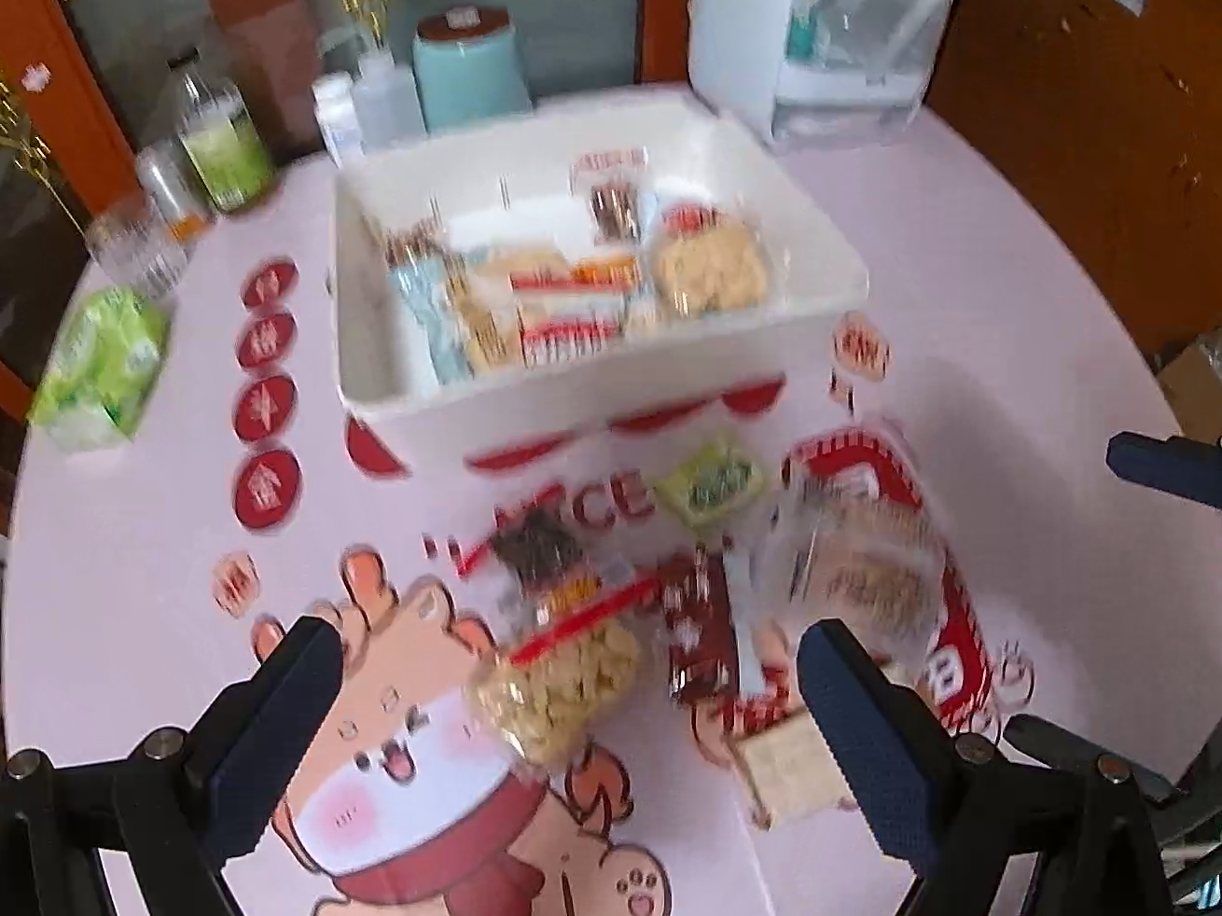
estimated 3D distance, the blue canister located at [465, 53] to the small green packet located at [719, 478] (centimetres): 41.9
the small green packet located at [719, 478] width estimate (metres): 0.042
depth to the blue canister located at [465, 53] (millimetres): 408
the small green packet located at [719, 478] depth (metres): 0.326
